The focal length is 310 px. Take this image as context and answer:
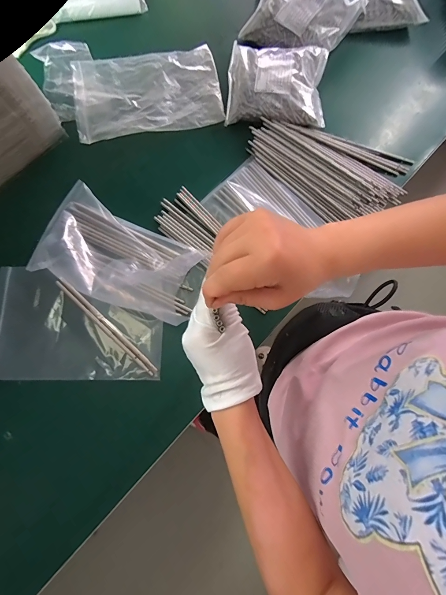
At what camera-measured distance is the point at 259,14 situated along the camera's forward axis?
62.9 cm

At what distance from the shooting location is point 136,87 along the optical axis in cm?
62.1

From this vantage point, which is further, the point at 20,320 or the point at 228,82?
the point at 228,82

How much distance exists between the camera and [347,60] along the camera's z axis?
0.70m

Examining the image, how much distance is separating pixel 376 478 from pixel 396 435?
0.105ft

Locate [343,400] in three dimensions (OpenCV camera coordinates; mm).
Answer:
(120, 103, 306)

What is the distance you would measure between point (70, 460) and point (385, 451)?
136.7 centimetres

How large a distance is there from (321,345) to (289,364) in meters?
0.06

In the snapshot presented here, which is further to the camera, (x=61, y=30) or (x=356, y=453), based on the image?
(x=61, y=30)

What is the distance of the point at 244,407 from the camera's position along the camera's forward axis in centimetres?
29.3

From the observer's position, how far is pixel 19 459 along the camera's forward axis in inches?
44.86

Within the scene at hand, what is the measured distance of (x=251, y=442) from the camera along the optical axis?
0.28 m

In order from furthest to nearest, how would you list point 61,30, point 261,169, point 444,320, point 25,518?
point 25,518
point 61,30
point 261,169
point 444,320

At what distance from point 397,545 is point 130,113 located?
0.72 meters

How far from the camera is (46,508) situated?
113.0cm

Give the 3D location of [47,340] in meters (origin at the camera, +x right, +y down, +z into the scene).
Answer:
(-0.303, 0.075, 0.531)

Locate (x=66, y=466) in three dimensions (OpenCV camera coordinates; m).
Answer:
(-0.620, 0.671, 1.218)

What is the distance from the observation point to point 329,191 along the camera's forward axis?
0.57 meters

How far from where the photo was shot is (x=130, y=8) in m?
0.66

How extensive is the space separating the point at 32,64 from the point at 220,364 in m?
0.70

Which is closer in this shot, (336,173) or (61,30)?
(336,173)

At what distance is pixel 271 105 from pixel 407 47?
350 millimetres

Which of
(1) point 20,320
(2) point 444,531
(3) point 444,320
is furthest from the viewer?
(1) point 20,320
